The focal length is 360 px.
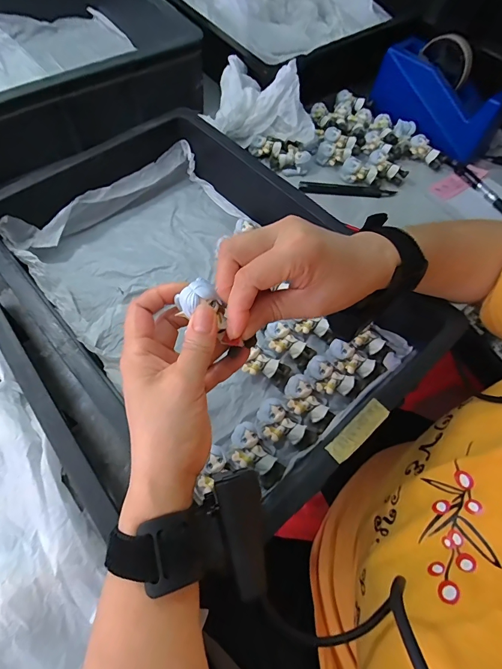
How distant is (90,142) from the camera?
1.770ft

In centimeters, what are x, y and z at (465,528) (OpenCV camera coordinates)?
(14.6, 13.3, 25.5)

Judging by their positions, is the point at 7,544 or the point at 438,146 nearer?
the point at 7,544

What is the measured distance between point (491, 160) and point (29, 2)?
0.85 m

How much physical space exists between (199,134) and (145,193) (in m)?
0.11

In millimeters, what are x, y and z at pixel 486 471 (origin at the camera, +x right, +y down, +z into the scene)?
(164, 96, 262)

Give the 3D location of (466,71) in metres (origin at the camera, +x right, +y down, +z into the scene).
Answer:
(0.287, -0.353, 0.503)

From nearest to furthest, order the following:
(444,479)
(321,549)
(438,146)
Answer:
1. (444,479)
2. (321,549)
3. (438,146)

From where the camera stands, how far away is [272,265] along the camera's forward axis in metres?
0.22

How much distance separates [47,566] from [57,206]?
38.6 centimetres

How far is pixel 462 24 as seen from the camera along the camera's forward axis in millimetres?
643

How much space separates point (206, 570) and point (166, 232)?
414 mm

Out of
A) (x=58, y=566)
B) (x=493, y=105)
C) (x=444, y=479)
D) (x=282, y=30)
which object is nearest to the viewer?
(x=58, y=566)

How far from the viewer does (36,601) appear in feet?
0.82

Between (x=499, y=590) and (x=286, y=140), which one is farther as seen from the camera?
(x=286, y=140)

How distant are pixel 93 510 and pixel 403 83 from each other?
679 millimetres

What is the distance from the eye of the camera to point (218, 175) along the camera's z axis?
0.50 metres

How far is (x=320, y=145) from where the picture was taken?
1.885 ft

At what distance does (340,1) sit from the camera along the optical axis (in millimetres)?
640

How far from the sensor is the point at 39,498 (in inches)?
10.76

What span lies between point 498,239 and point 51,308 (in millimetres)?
466

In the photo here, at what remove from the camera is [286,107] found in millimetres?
541
